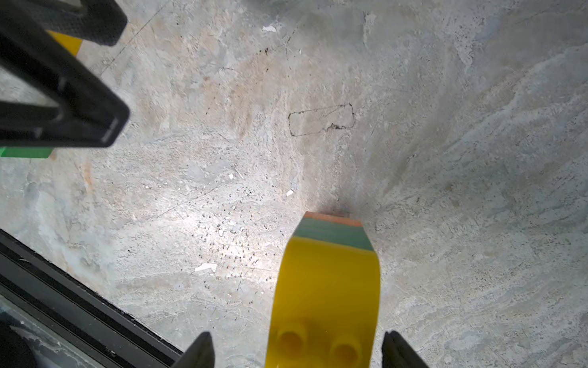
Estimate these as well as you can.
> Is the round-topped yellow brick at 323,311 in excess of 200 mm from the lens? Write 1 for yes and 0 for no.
0
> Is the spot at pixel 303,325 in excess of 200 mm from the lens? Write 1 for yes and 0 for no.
0
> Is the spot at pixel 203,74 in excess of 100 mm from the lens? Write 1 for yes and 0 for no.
1
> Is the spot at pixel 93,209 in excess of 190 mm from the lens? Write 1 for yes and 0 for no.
1
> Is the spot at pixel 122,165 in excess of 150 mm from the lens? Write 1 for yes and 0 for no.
1
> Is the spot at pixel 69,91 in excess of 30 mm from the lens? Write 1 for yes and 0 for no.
1
